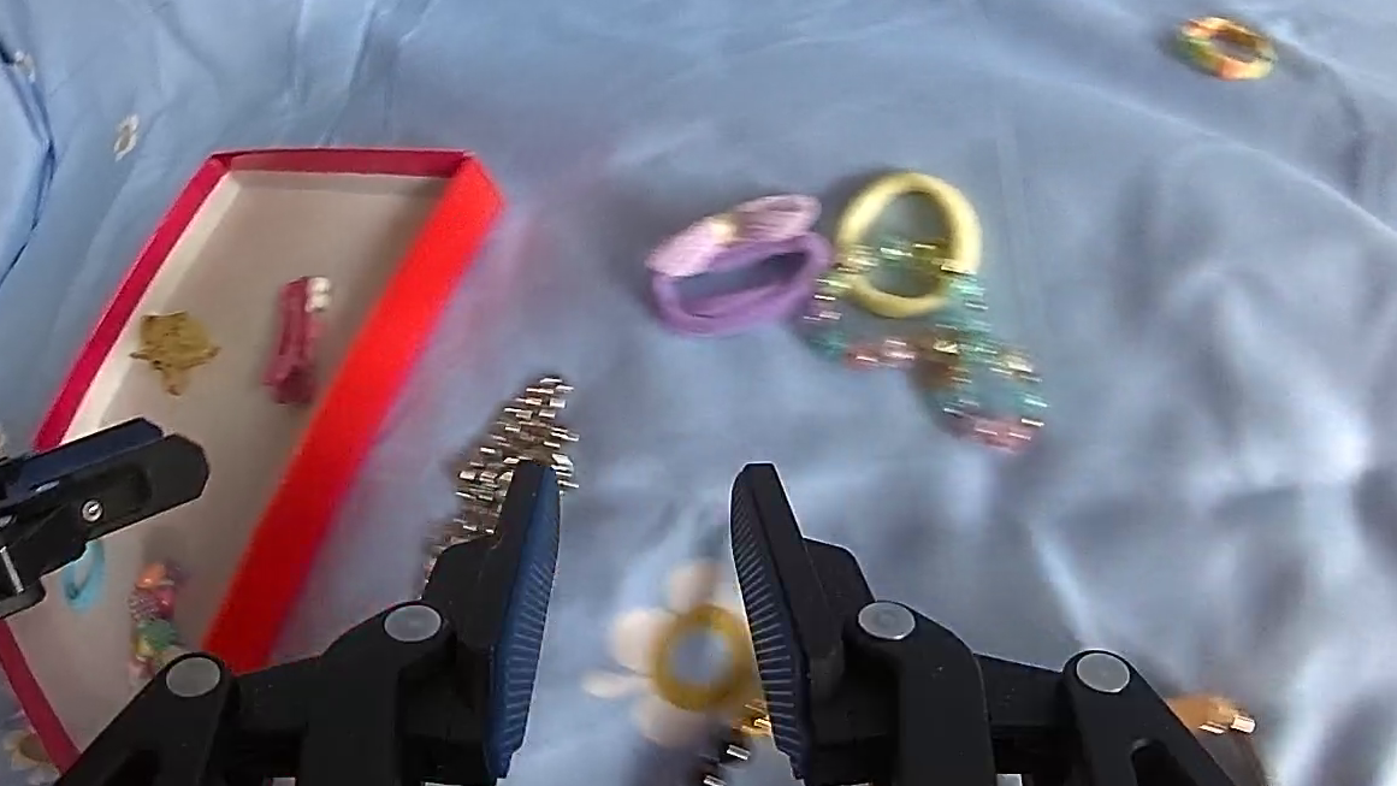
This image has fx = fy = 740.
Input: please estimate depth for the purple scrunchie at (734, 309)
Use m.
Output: 0.198 m
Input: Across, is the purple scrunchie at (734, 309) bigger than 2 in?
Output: nope
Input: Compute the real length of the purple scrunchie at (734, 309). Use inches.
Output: 1.9 in
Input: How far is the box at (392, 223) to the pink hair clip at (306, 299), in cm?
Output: 4.9 cm
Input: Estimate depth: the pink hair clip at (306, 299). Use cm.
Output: 28.5 cm
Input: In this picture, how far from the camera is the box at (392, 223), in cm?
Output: 29.8 cm
